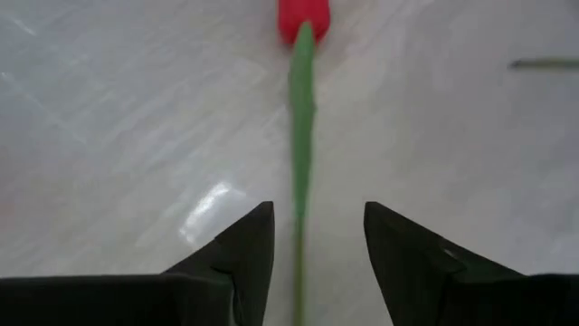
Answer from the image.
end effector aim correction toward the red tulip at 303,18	Left 0.004 m, up 0.078 m
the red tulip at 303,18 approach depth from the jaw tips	0.094 m
